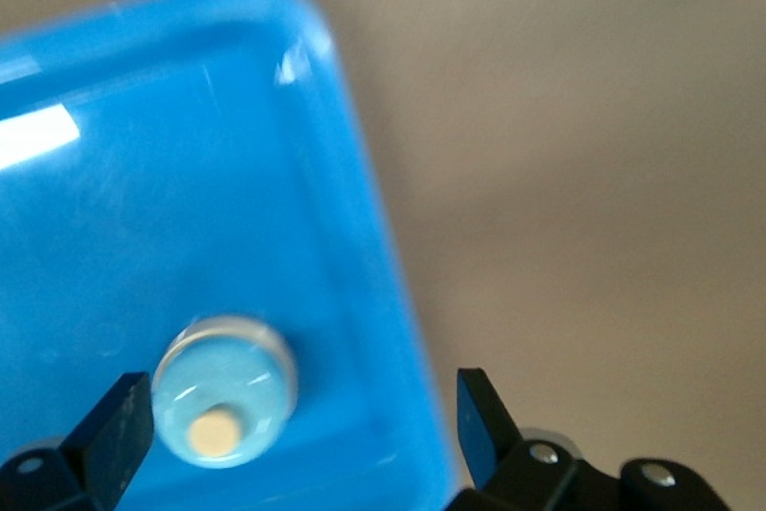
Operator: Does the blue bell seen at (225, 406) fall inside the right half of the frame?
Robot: no
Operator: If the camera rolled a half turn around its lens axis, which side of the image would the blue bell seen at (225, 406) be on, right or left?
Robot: right
